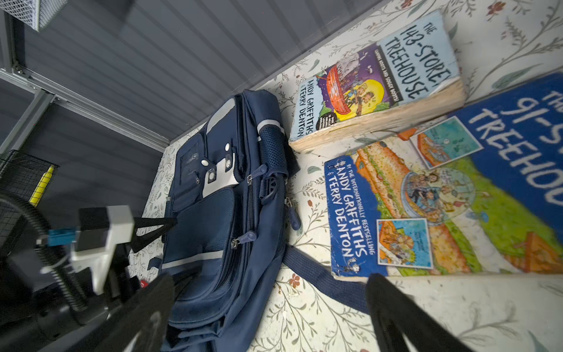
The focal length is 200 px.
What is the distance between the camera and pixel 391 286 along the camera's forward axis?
81 mm

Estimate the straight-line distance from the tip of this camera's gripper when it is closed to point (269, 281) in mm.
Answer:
183

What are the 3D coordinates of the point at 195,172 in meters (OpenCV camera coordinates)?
(-0.173, 0.002, 0.444)

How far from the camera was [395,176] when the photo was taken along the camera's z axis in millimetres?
194

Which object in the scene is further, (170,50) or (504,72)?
(170,50)

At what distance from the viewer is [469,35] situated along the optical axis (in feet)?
0.716

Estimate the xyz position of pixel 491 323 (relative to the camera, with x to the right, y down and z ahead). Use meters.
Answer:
(0.159, 0.103, 0.143)

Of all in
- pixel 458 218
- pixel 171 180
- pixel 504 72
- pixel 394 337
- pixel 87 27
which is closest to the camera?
pixel 394 337

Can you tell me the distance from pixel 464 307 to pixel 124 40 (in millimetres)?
718

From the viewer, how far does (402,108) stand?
205 millimetres

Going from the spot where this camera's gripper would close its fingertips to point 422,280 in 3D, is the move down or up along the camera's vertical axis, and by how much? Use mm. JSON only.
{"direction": "down", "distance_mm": 40}

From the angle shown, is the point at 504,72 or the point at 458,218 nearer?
the point at 458,218

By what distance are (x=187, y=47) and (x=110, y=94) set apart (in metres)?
0.379

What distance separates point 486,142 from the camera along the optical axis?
15.9 cm

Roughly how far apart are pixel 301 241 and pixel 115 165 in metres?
0.798

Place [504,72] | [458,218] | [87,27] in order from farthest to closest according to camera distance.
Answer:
[87,27] > [504,72] > [458,218]

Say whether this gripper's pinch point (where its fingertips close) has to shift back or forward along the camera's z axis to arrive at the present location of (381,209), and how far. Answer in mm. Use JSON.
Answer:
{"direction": "forward", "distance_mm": 95}

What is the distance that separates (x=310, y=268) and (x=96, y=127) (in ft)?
2.897

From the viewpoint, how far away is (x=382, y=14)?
309 mm

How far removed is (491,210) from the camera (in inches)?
5.56

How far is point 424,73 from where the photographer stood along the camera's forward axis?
208 mm

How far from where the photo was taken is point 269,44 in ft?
1.463

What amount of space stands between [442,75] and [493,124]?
0.062 m

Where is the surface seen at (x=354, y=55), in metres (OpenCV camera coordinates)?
(0.122, -0.161, 0.292)

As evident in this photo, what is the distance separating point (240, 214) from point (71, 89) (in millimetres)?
780

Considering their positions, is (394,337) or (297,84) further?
(297,84)

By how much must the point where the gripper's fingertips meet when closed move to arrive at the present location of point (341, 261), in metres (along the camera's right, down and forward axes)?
(0.068, 0.032, 0.097)
